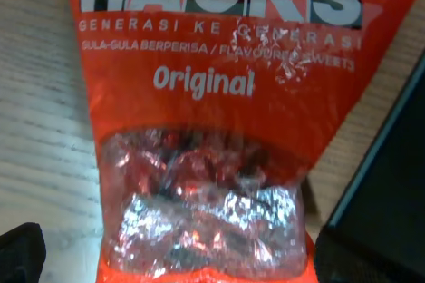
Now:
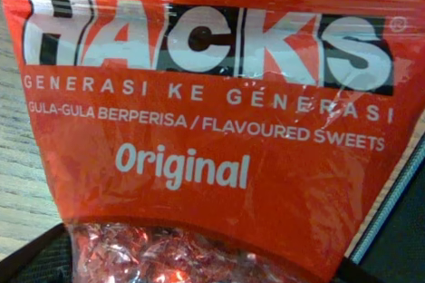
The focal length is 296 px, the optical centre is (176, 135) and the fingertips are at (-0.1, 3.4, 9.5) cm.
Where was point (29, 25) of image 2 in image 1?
out of view
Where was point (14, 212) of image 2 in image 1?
[58, 149]
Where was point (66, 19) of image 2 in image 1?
out of view
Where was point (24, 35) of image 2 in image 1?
out of view
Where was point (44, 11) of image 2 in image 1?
out of view
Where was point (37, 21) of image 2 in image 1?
out of view
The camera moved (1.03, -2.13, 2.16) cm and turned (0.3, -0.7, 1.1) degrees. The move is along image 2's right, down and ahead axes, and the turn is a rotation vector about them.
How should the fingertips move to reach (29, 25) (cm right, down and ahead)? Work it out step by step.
In image 1: out of view, so can't triangulate
Depth by eye ≈ 7.7 cm
Right of the camera = (x − centre x) × depth ÷ focal length = (29 − 176) × 7.7 ÷ 296 = -3.8 cm
Down from the camera = (y − centre y) × depth ÷ focal length = (25 − 135) × 7.7 ÷ 296 = -2.9 cm
Offset = (right, down, depth) − fingertips = (-3.8, -2.9, 7.7) − (-0.1, 3.4, 9.5) = (-3.7, -6.3, -1.8) cm
Between the fingers? no
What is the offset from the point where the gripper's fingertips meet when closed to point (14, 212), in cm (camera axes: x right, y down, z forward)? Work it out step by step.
In image 1: (58, 149)
Lens distortion: small
With the camera's turn undone = (58, 149) rotated by (-0.3, 0.7, -1.1) degrees = (62, 153)
Disparity in y = 153 − 212 = -59 px
Pixels from centre = 153 − 135 = 18 px
Depth = (focal length × move down − pixels from centre × move ahead) ÷ disparity = (296 × (-2.13) − 18 × 2.16) ÷ (-59) = (-630.48 − 38.88) ÷ (-59) = -669.36 ÷ (-59) = 11.3 cm
Right of the camera = (x − centre x) × depth ÷ focal length = (14 − 176) × 11.3 ÷ 296 = -6.2 cm
Down from the camera = (y − centre y) × depth ÷ focal length = (212 − 135) × 11.3 ÷ 296 = 2.9 cm
Offset = (right, down, depth) − fingertips = (-6.2, 2.9, 11.3) − (-0.1, 3.4, 9.5) = (-6.1, -0.5, 1.8) cm
Between the fingers? no
